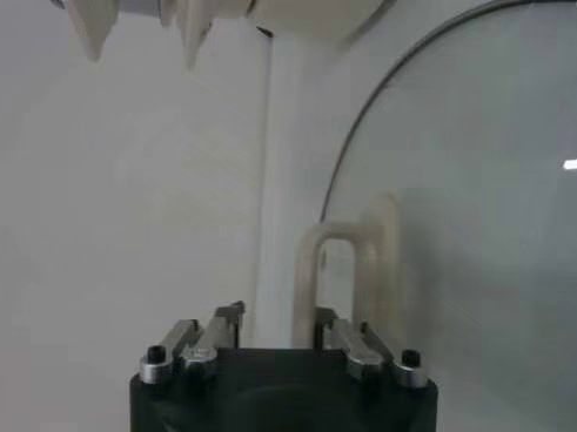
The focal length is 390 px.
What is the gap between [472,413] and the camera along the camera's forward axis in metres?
0.184

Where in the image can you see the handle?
(331,282)

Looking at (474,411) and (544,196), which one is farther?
(474,411)

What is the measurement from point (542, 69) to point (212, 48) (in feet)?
1.617

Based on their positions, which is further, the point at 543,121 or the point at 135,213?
the point at 135,213

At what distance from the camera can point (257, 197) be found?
22.66 inches

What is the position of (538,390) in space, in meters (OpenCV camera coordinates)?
(0.097, 0.068, 0.157)

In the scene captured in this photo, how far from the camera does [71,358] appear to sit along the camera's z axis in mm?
496

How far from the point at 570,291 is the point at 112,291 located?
50.9cm

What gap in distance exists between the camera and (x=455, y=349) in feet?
0.643

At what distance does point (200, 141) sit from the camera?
553 mm

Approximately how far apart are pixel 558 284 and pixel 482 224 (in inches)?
1.64

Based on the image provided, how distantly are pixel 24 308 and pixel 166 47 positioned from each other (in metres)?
0.406

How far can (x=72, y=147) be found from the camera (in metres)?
0.498

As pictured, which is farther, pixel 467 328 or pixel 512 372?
pixel 467 328

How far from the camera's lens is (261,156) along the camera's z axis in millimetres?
578

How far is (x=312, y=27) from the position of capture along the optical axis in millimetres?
269

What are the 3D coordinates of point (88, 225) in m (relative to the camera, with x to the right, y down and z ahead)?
(-0.272, 0.013, 0.504)
